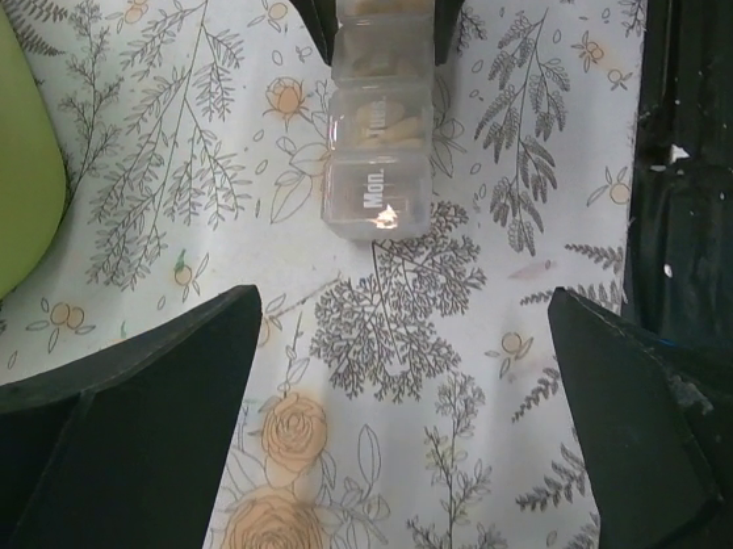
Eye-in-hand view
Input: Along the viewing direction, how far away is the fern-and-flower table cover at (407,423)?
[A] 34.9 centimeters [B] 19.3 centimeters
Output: [B]
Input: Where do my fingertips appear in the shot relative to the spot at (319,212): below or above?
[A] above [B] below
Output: [B]
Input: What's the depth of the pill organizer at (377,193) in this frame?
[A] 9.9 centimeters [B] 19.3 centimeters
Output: [B]
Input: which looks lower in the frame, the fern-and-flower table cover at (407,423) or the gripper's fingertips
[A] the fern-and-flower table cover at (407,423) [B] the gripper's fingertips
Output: [A]
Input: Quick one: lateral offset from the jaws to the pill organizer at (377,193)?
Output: 1.1 centimeters to the left
